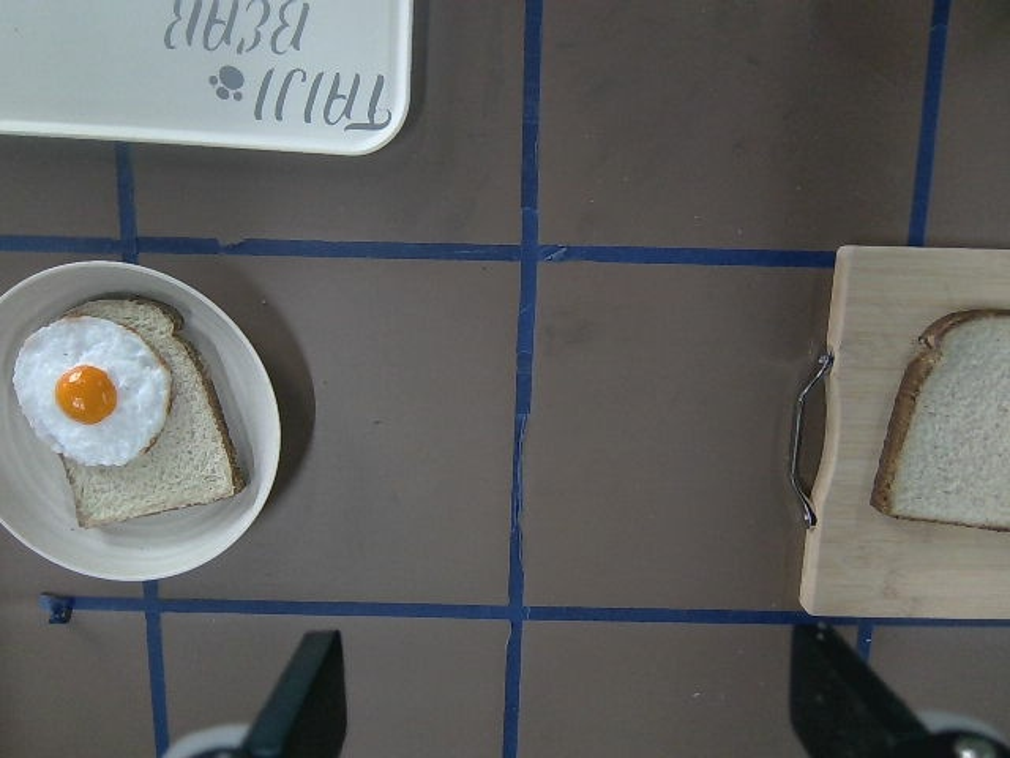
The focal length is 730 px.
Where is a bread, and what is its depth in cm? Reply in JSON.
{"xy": [944, 457], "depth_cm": 44.8}
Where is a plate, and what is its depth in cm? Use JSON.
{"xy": [169, 544], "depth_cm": 46.8}
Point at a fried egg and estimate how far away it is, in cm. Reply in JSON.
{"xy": [92, 387], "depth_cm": 43.1}
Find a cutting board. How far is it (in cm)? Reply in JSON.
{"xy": [871, 564], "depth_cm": 47.2}
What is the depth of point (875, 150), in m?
0.44
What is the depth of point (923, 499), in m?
0.45
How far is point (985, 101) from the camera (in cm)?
43.4
